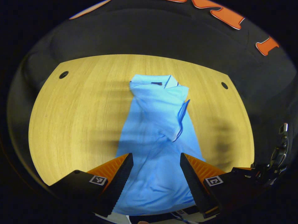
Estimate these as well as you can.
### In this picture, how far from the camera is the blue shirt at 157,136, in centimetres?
25.4 centimetres

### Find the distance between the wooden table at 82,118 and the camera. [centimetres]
26.0 centimetres

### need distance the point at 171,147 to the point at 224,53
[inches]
23.1 inches

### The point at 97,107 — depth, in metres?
0.281 metres

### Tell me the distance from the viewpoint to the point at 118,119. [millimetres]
272 millimetres

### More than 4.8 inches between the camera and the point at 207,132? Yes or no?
yes

